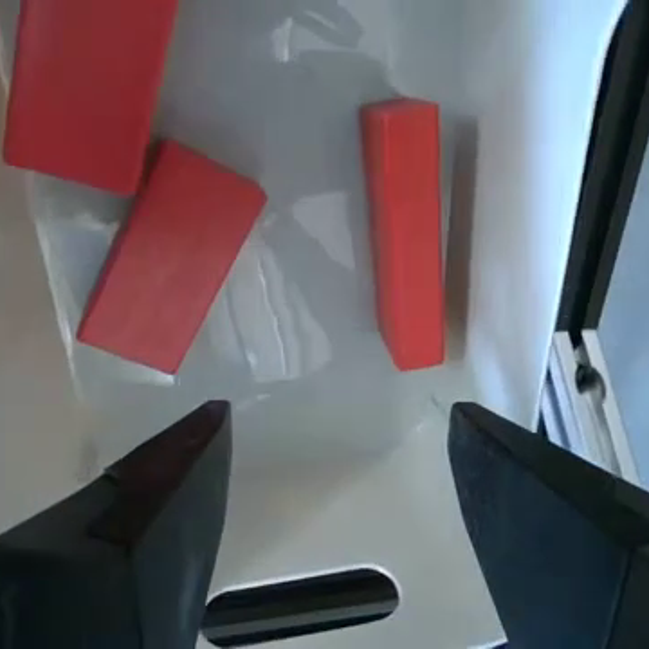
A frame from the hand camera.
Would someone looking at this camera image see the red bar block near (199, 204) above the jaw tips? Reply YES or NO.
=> YES
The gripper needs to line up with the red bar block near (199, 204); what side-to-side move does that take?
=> Left: 3.7 cm
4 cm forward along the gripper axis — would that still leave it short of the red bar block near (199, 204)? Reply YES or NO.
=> YES
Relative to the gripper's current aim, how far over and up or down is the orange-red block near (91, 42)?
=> Left: 5.3 cm, then up: 7.0 cm
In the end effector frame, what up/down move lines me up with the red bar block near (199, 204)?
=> Up: 3.4 cm
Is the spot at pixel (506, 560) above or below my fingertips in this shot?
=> Below
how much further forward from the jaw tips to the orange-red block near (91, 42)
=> 3.7 cm
